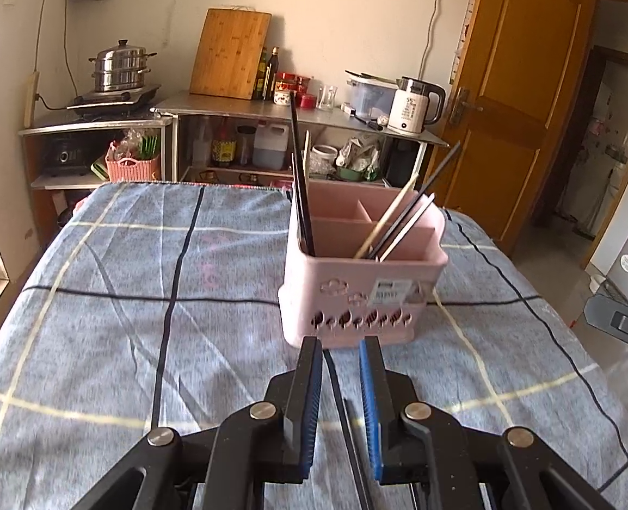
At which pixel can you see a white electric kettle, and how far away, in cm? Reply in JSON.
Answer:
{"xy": [415, 105], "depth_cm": 120.5}

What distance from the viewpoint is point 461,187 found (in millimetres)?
1568

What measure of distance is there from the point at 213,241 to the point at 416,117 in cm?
109.0

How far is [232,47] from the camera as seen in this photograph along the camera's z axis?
51.63 inches

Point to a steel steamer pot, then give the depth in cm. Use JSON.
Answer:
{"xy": [122, 64], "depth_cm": 103.8}

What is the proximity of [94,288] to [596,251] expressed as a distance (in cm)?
321.9

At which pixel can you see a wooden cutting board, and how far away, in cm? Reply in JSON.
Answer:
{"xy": [231, 53], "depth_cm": 132.7}

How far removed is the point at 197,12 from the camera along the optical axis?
122.1 cm

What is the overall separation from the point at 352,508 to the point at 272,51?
168.8 centimetres

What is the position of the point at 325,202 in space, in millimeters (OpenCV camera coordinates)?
(12, -55, 346)

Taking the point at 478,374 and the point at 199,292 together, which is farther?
the point at 199,292

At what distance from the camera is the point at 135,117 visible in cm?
105.5

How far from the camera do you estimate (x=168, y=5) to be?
1.165 metres

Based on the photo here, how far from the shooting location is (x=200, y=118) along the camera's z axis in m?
1.395

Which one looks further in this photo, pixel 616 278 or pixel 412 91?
pixel 412 91

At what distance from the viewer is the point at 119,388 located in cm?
24.7

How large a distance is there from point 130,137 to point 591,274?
334.7cm

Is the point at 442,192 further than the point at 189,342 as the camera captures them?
Yes

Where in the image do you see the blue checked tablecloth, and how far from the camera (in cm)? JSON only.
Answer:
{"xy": [130, 314], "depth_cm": 32.0}

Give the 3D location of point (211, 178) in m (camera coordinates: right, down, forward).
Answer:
(-0.515, -0.381, 1.597)

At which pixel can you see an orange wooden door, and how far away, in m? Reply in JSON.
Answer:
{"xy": [517, 75], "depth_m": 1.231}

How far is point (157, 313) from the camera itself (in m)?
0.331
